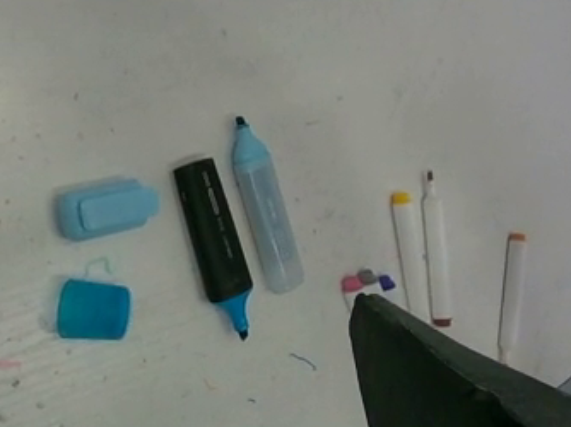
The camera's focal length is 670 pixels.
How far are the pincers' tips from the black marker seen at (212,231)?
The gap is 20 centimetres.
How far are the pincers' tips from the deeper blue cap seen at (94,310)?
The gap is 17 centimetres.
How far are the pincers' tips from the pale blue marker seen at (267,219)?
The gap is 23 centimetres.
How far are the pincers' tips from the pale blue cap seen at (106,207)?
The gap is 16 centimetres.
